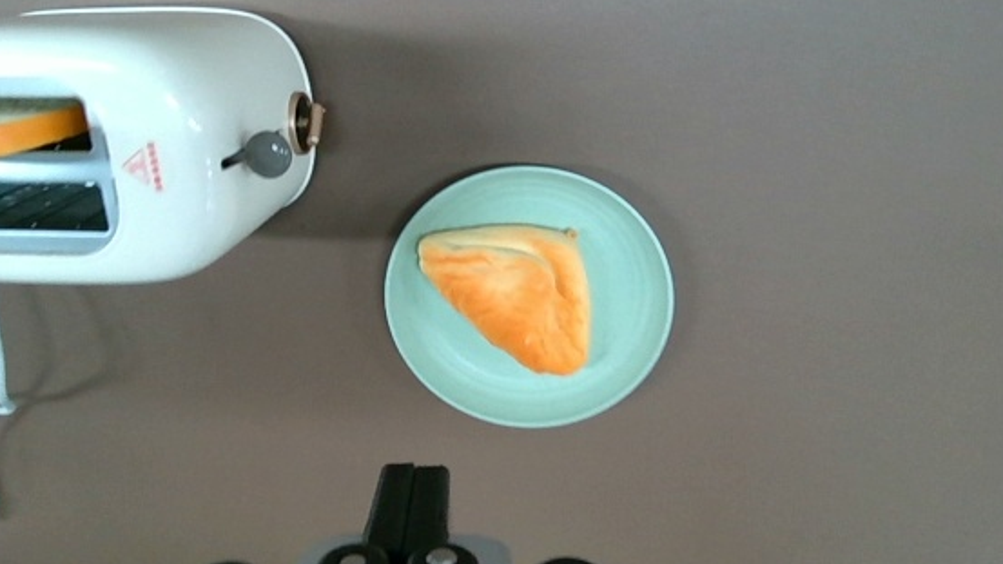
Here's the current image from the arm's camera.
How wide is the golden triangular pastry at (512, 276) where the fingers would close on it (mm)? 96 mm
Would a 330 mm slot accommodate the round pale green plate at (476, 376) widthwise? Yes
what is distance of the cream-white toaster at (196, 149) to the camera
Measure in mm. 328 mm
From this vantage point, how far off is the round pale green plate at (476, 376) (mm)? 520 mm
